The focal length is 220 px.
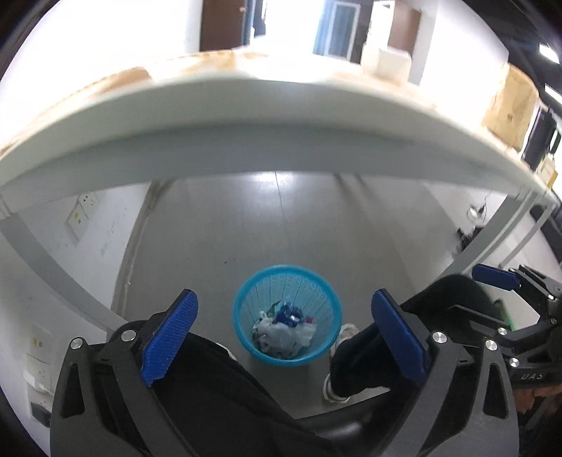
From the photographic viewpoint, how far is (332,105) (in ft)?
0.29

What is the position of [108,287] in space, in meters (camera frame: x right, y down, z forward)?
(-0.634, 0.196, 0.573)

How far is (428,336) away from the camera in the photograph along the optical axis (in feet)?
0.21

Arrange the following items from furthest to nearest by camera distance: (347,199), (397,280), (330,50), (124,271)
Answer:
1. (330,50)
2. (347,199)
3. (397,280)
4. (124,271)

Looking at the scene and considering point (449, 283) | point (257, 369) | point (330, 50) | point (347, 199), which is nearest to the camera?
point (449, 283)

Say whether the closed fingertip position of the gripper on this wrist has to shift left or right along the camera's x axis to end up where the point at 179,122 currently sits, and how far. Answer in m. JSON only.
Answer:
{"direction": "left", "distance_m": 0.047}

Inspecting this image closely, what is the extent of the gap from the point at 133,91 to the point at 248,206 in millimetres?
1019

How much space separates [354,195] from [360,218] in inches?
7.69

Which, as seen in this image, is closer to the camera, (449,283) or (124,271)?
(449,283)

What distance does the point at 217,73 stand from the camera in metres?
0.07

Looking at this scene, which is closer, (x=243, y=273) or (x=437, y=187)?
(x=243, y=273)

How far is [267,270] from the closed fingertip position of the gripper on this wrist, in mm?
439

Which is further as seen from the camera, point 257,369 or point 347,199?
point 347,199

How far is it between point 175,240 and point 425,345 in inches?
38.51

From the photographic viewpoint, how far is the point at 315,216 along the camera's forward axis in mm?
1073

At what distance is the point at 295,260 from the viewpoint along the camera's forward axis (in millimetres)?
884

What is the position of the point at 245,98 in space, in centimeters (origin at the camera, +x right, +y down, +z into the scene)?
(-1.6, -5.7, 7.9)

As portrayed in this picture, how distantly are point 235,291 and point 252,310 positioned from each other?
0.19 metres

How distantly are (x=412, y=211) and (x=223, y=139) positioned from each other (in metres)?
1.42

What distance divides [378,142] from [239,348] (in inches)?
27.56

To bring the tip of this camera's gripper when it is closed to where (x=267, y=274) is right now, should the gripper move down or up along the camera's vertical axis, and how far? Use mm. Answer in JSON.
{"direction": "down", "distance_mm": 74}

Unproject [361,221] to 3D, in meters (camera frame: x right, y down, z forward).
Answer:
(0.411, -0.058, 1.083)

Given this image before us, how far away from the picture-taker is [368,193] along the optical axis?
1261 millimetres

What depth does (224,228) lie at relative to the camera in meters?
0.96

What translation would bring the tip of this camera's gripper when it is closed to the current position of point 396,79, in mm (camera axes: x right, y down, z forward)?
(171, -268, 102)

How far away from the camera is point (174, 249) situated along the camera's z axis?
84.6cm

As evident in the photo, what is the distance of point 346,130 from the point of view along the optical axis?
101 millimetres
